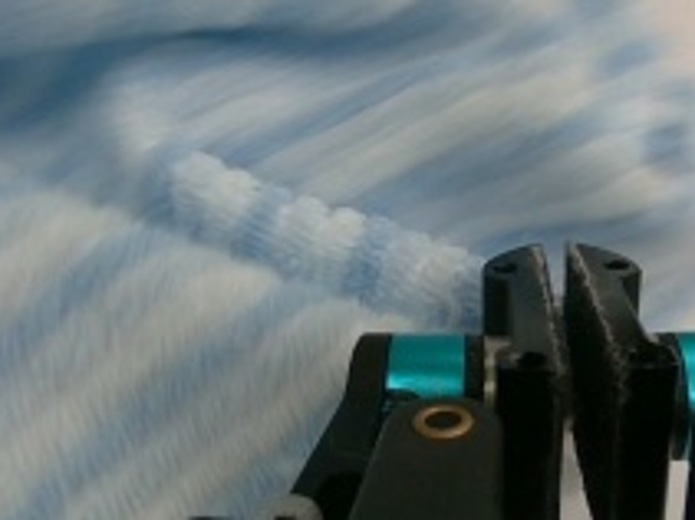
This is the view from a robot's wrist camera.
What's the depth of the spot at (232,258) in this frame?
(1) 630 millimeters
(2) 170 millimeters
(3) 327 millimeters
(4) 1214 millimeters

2

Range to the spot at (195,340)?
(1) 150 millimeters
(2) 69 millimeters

1

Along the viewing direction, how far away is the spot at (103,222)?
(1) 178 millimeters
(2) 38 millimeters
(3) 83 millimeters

1

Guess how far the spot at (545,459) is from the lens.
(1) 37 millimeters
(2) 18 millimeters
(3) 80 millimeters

3

